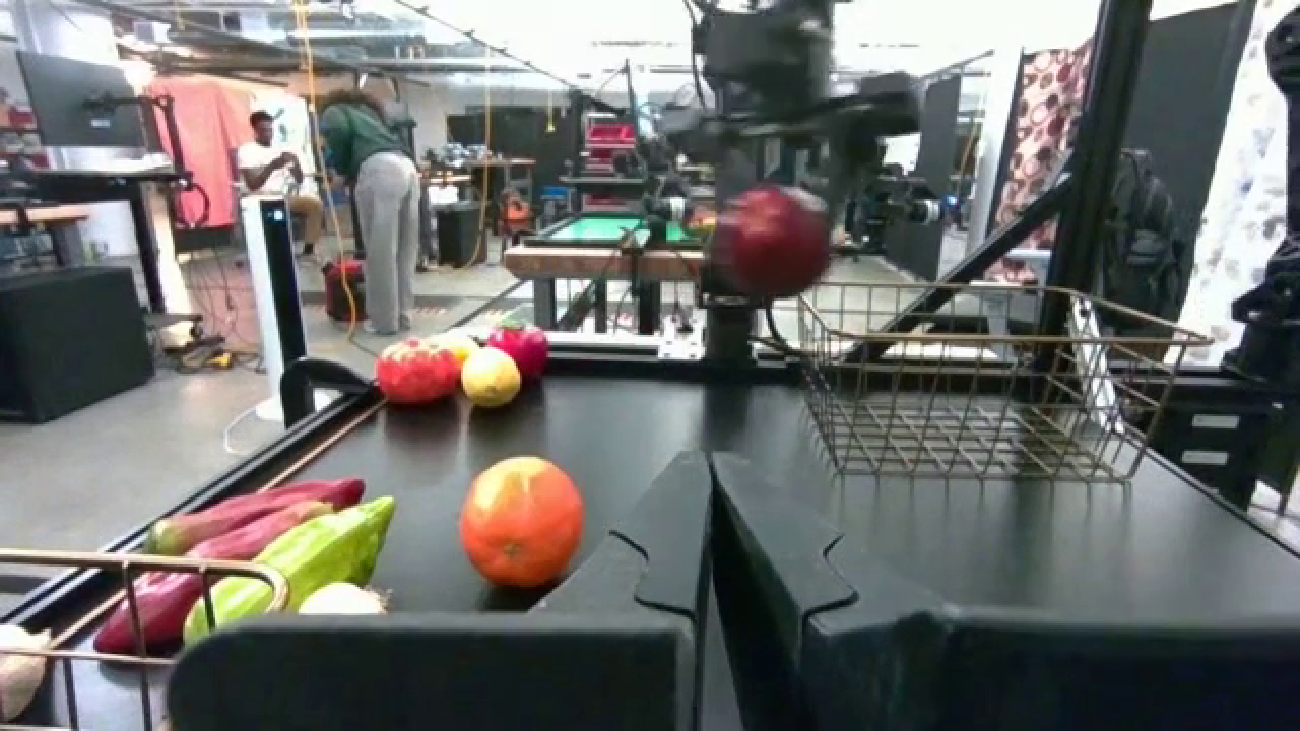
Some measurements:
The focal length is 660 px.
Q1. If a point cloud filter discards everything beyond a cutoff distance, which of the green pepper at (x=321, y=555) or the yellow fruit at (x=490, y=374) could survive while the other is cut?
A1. the green pepper

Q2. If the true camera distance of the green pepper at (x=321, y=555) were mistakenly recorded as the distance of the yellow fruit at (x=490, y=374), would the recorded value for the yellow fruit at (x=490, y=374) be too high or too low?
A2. too low

